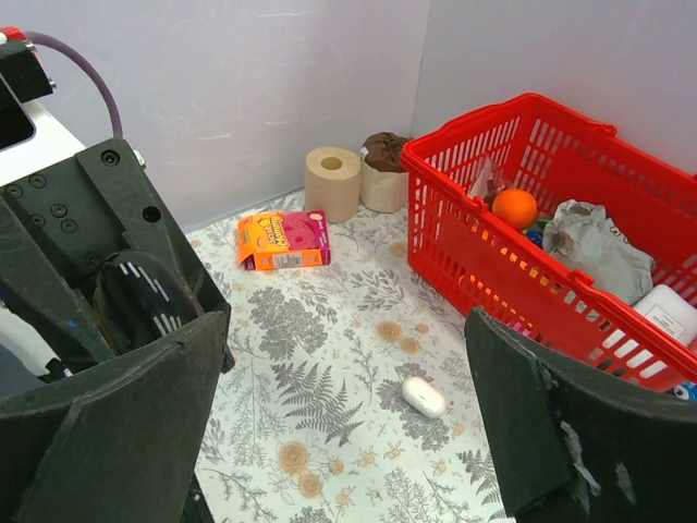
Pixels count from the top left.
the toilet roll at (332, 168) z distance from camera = 82 centimeters.
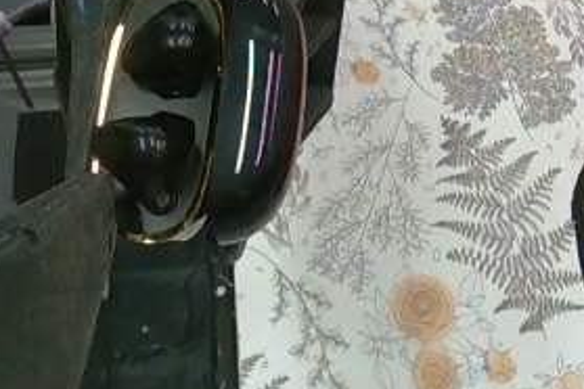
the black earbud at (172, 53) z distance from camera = 16 centimeters.
